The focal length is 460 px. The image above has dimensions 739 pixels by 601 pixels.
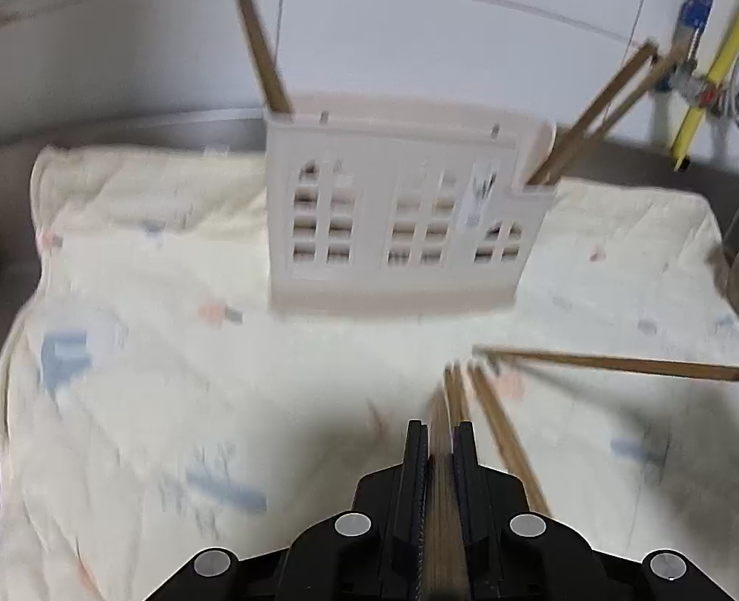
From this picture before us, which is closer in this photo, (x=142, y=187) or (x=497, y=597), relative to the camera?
(x=497, y=597)

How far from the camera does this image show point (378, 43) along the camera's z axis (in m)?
0.333

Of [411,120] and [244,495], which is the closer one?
[244,495]

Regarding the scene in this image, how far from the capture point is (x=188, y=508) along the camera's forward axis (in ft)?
0.672

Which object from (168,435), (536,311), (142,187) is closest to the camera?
(168,435)

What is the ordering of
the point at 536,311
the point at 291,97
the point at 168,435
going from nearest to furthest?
the point at 168,435 → the point at 291,97 → the point at 536,311

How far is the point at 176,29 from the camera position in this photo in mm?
289

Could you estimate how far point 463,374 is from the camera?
0.964ft

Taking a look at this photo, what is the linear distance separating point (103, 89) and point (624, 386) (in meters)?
0.479

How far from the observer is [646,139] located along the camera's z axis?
0.431 meters

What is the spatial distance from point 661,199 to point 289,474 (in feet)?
1.607

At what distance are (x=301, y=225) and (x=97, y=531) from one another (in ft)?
0.700

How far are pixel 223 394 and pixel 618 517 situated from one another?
9.70 inches

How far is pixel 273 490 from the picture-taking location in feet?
0.722

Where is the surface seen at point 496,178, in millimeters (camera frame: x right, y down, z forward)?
(76, -76, 266)

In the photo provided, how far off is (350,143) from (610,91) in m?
0.145

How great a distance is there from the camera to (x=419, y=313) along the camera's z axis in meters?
0.332

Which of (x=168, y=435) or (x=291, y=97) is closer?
(x=168, y=435)

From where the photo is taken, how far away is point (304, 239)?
11.19 inches

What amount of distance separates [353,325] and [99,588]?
23.7 cm

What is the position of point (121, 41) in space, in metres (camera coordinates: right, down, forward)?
(-0.207, -0.205, 0.282)

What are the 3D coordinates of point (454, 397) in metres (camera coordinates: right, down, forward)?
(0.052, 0.060, 0.274)

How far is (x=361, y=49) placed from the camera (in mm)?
334
